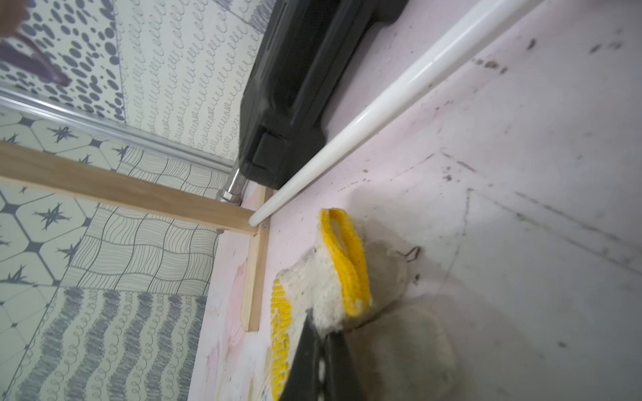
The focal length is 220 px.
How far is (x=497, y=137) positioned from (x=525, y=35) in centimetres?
4.1

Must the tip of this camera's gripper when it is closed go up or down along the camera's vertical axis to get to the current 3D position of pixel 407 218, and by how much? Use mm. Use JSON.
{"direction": "up", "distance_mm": 40}

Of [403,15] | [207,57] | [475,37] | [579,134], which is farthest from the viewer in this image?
[207,57]

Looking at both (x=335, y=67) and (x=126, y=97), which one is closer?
(x=335, y=67)

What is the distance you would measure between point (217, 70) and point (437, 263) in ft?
1.566

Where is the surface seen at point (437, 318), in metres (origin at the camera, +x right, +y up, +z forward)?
(0.050, -0.047, 0.093)

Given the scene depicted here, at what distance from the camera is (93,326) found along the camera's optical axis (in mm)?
421

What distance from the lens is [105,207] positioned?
1.622 ft

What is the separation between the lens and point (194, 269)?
1.801 ft

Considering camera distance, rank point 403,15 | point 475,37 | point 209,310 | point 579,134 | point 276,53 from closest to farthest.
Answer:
point 579,134
point 475,37
point 403,15
point 276,53
point 209,310

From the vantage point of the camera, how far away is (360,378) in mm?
94

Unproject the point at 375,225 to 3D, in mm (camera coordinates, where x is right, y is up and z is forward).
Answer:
(35, -17, 134)

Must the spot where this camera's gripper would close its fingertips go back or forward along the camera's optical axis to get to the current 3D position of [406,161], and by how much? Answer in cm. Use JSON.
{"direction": "forward", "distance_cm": 3.1}

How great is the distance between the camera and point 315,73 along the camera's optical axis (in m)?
0.170

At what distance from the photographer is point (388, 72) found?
16.0 centimetres

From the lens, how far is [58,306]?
406 millimetres

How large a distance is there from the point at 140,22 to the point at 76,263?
434 mm

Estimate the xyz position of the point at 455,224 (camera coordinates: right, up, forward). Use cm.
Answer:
(5.9, -1.1, 9.6)

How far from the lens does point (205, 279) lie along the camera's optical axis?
1.824ft

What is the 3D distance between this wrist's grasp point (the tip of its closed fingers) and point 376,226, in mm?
62

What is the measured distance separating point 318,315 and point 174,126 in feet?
2.040

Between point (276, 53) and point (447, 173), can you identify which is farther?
point (276, 53)

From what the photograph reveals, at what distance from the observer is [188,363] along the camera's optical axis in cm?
48.3

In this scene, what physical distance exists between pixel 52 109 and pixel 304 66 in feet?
2.088

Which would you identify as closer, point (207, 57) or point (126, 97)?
point (207, 57)

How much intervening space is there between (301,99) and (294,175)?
2.56 inches

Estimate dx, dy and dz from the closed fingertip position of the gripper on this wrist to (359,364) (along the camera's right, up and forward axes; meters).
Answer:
(0.018, -0.017, 0.002)
